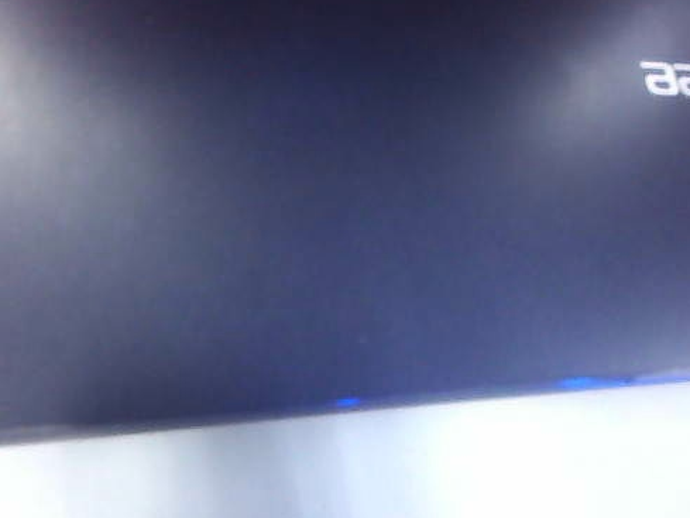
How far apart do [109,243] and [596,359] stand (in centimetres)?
10.0

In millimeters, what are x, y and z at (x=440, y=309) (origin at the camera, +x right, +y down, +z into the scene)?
(20, 10, 130)

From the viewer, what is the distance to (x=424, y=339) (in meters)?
0.127

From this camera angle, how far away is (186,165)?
0.129 metres

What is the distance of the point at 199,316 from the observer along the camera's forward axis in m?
0.120

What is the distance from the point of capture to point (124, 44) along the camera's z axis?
0.135 m

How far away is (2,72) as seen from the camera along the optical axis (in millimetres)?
128

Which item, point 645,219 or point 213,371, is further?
point 645,219

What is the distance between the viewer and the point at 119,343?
0.115m

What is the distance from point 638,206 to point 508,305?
1.76 inches

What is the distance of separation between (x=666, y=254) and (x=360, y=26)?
3.47 inches

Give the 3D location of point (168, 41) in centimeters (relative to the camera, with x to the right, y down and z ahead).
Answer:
(-3.7, -4.5, 13.7)

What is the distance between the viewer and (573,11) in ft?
0.539

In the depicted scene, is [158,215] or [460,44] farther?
[460,44]

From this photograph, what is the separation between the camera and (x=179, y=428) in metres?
0.116

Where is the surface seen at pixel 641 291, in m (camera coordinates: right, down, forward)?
(0.066, 0.007, 0.141)

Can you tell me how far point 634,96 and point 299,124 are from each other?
0.086 meters

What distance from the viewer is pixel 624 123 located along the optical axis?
0.516 feet

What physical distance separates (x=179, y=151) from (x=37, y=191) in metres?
0.027

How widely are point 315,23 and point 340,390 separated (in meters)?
0.082
